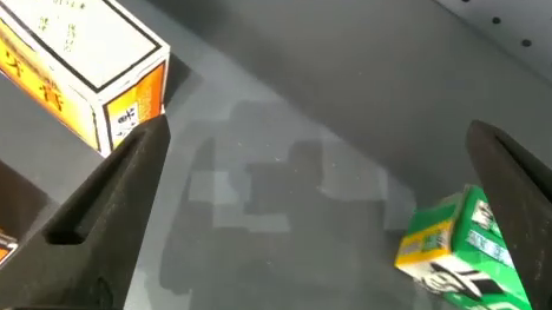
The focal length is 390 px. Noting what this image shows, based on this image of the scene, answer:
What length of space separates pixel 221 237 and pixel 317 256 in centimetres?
4.8

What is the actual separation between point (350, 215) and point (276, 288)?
0.055 m

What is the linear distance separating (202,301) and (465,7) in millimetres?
240

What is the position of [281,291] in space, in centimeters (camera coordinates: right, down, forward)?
(0.3, 6.3, 18.2)

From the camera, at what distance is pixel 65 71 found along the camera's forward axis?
14.3 centimetres

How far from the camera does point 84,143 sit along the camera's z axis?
0.185m

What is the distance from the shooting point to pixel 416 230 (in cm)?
19.2

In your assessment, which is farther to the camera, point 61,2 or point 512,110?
point 512,110

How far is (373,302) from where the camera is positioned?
0.624ft

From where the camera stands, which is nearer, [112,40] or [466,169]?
[112,40]

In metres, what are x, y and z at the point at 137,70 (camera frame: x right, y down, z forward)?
(-0.053, -0.033, 0.150)

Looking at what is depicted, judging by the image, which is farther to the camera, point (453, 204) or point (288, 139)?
point (288, 139)

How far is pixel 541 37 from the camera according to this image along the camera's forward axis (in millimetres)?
235

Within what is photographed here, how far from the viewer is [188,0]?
234 millimetres

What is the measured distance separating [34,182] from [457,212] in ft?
0.604

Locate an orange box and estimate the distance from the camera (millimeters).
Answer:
[47,11], 146 millimeters

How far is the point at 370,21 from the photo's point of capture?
0.811 ft

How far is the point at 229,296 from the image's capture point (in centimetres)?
17.5
